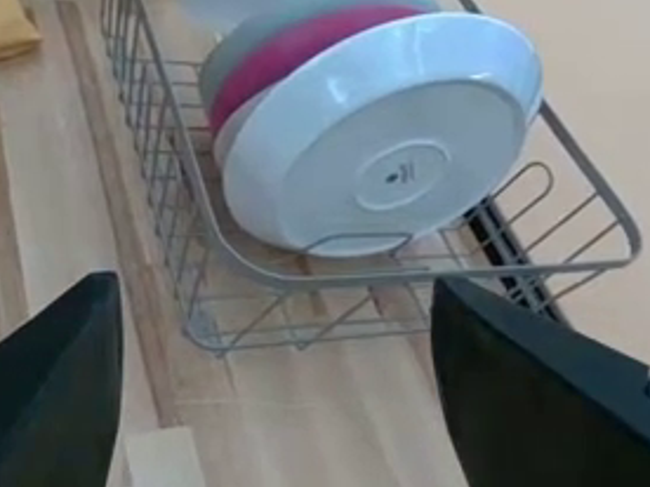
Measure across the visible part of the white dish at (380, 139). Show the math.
Physical size ≈ 21.9 cm
Edges: (238, 219), (535, 55)
Apparent size = √((535 − 238)² + (219 − 55)²) = 339 px
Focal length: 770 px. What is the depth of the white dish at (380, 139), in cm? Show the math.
Depth = focal length × physical size / apparent size = 770 × 21.9 / 339 = 49.7 cm
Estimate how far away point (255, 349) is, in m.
0.53
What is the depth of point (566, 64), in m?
1.00
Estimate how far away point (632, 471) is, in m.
0.06
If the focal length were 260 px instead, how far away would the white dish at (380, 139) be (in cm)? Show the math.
Depth = focal length × physical size / apparent size = 260 × 21.9 / 339 = 16.8 cm
